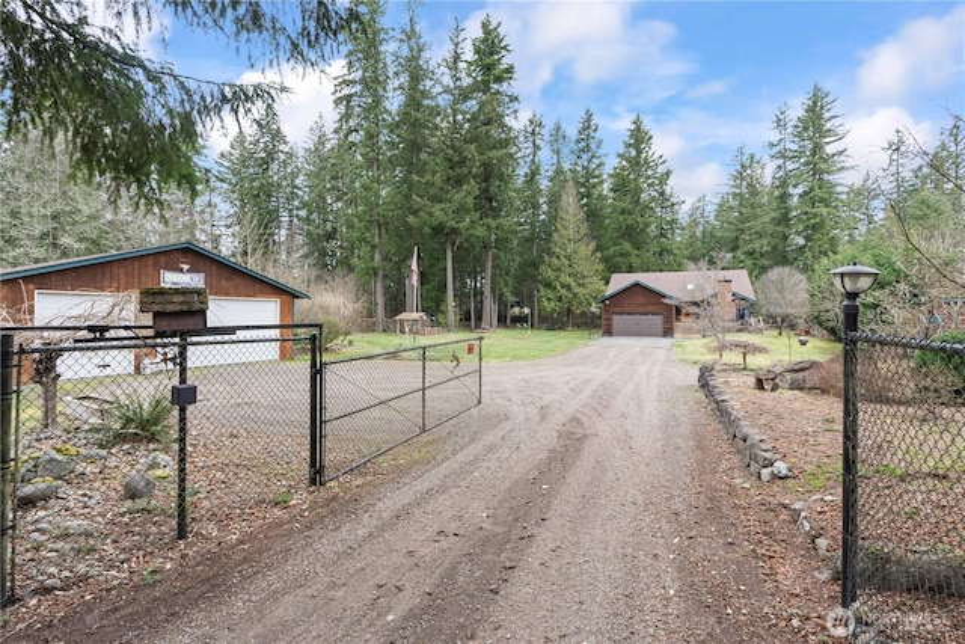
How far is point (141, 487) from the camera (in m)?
4.281
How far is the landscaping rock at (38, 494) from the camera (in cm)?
405.1
